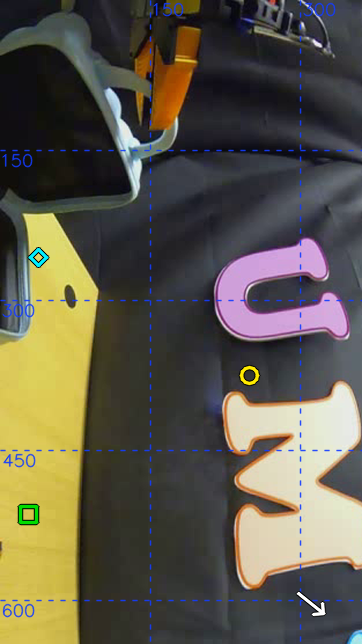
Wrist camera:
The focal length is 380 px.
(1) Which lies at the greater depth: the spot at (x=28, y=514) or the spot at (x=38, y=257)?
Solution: the spot at (x=38, y=257)
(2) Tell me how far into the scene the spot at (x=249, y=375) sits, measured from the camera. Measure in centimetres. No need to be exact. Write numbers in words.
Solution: seventy-six centimetres
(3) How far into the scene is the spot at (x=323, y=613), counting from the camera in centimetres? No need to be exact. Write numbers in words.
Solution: forty-nine centimetres
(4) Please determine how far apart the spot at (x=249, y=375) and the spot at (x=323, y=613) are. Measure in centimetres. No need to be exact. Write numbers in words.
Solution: fifty-one centimetres
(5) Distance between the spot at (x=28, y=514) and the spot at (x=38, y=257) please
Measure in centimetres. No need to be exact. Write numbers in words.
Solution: fifty-one centimetres
